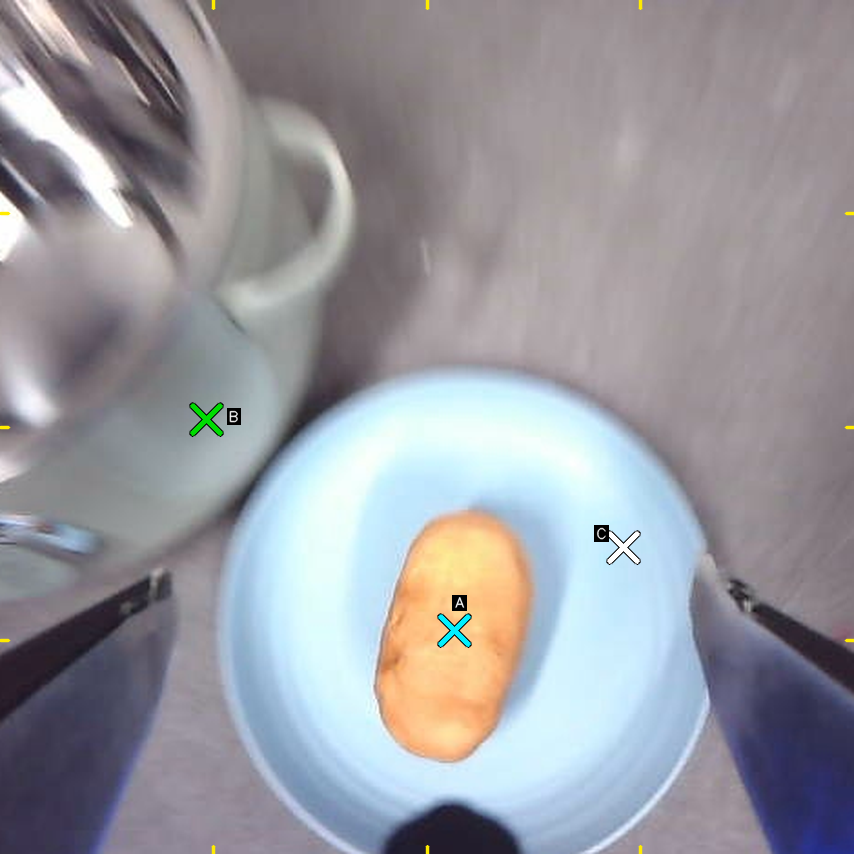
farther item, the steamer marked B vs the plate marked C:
The plate
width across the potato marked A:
2 inches
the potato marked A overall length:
4 inches
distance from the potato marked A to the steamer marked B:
5 inches
